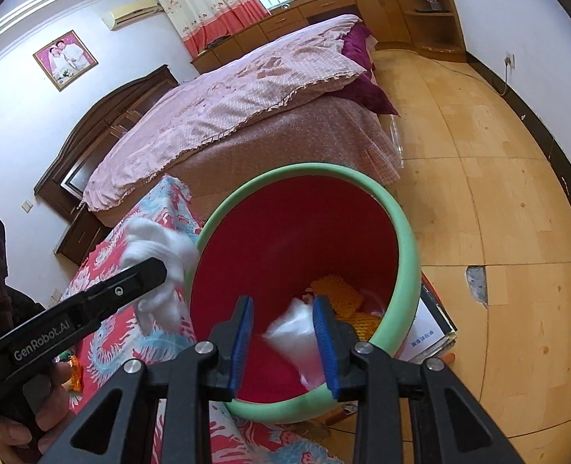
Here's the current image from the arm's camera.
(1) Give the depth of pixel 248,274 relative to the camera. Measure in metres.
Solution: Close to 0.328 m.
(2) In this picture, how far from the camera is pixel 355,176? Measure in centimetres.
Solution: Its depth is about 20.7 cm.
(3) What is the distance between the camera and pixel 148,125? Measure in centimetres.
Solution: About 160.6 cm.
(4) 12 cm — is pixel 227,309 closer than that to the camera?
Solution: No.
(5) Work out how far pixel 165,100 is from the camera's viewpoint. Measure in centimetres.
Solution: I'd estimate 193.7 cm.
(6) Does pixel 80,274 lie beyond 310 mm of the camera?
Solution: Yes.
